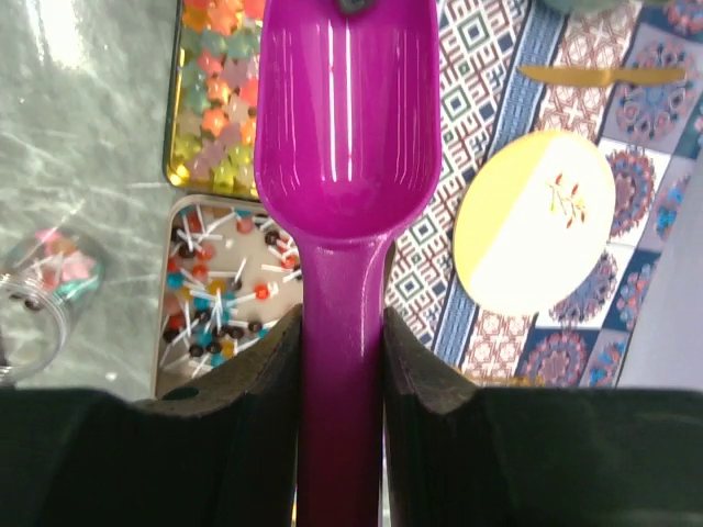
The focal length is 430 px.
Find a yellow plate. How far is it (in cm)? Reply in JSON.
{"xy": [535, 213], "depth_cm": 46.6}
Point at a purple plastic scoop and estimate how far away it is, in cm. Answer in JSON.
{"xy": [347, 158], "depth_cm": 13.2}
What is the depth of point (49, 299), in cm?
32.0
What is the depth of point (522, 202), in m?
0.46
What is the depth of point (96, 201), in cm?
33.7
